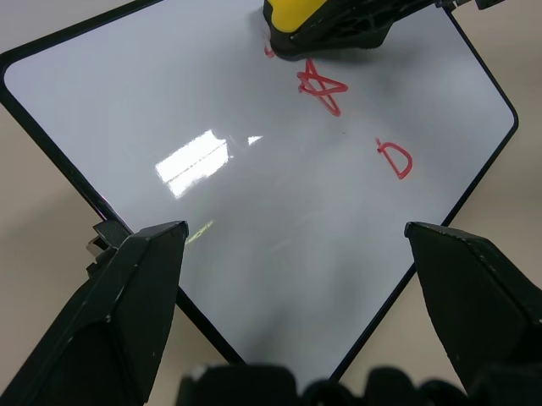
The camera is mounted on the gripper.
Input: Distance of point [355, 48] from the lens, in cm?
Output: 18.4
Input: which is deeper point [224, 329] or point [274, 107]
Output: point [274, 107]
Input: Camera distance of point [354, 342], in cm?
Output: 14.4
